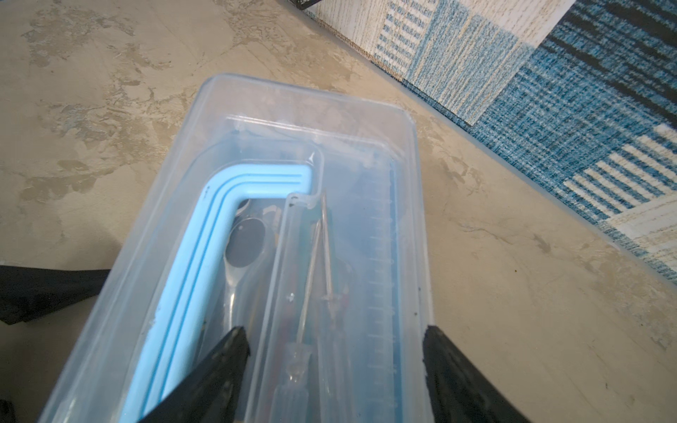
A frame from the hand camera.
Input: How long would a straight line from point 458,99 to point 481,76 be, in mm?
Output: About 40mm
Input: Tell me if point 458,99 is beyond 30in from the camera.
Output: No
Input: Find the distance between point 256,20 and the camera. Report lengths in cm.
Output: About 39.0cm
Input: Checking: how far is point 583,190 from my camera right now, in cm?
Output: About 32.2cm
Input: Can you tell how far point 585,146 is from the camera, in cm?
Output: About 29.4cm
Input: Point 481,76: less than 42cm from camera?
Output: Yes
